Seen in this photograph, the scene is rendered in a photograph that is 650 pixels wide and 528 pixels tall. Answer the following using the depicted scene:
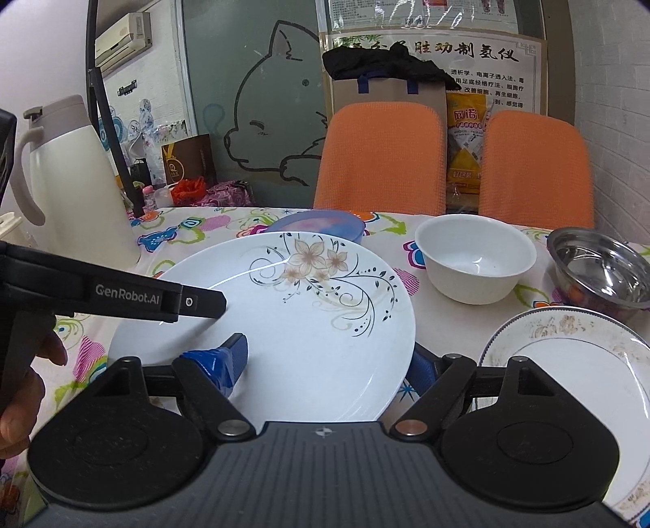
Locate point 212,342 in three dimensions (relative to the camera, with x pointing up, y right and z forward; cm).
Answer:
(-4.4, -6.5, 16.3)

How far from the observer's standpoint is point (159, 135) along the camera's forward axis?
1656 mm

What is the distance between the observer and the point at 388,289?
16.0cm

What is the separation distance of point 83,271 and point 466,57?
1352mm

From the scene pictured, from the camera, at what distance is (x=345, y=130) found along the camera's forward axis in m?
0.816

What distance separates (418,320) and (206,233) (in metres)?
0.338

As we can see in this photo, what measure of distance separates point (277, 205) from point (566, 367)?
1.596m

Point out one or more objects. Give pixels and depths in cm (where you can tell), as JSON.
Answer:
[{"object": "gold-rim plate", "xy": [569, 366], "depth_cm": 16.9}, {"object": "white bowl", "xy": [475, 260], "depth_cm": 29.1}, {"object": "metal bowl", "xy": [601, 268]}, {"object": "flower plate", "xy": [293, 325], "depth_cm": 17.1}]

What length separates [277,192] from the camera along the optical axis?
1605 mm

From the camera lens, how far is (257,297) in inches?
7.45

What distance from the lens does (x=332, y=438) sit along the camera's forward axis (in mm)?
54

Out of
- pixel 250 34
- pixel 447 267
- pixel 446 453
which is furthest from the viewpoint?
pixel 250 34

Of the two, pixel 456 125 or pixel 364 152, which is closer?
pixel 364 152

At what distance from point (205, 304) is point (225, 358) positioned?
5.1cm

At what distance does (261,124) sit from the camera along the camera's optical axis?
1425mm

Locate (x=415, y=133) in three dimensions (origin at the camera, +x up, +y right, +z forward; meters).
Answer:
(0.356, 0.240, 0.734)

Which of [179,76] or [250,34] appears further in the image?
[179,76]

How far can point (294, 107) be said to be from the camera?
1.325 meters
